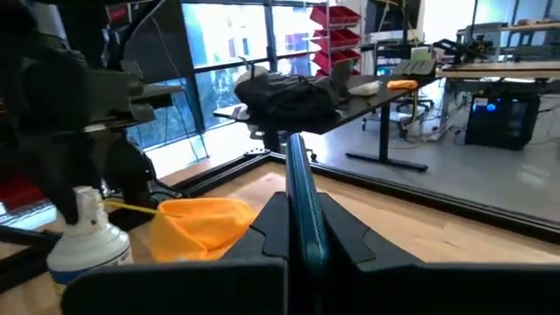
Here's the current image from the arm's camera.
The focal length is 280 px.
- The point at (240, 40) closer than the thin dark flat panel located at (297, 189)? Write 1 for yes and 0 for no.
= 0
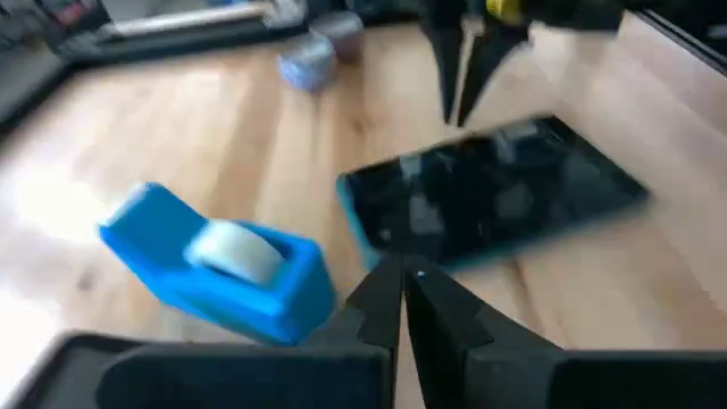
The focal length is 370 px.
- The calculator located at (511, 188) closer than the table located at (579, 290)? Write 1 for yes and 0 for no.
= 0
